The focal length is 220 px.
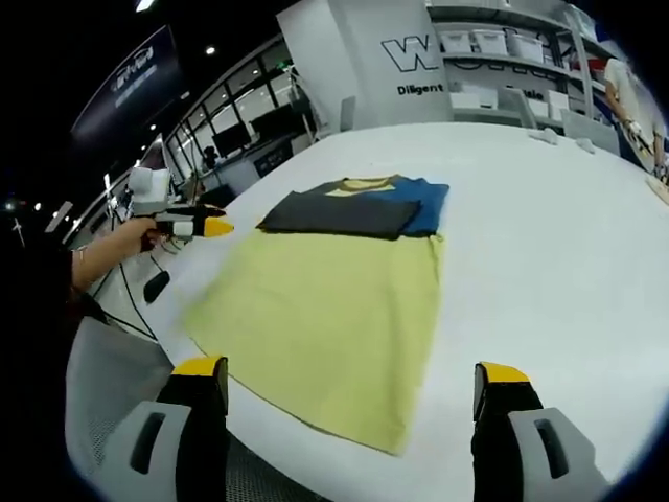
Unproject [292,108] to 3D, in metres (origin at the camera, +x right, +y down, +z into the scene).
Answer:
(-0.672, -1.902, 2.182)

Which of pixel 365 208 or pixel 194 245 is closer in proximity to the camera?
pixel 365 208

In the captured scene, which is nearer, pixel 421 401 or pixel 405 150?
pixel 421 401

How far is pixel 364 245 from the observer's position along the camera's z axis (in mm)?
295

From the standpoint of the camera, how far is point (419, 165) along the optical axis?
0.455 meters

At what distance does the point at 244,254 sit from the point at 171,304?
19.4cm

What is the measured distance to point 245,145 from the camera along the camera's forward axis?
2451mm

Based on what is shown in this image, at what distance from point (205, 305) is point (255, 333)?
0.456ft

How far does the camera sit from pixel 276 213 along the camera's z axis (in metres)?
0.436

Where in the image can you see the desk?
(544, 241)

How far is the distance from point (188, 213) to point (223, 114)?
4.814 m

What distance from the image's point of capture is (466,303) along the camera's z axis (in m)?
0.188

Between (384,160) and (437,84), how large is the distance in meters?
2.265

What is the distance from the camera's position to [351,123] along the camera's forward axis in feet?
6.119

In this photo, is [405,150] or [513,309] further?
[405,150]

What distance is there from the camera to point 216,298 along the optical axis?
30.4cm

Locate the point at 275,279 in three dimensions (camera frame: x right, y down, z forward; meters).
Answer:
(-0.098, 0.024, 0.294)

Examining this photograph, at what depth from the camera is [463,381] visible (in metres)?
0.138
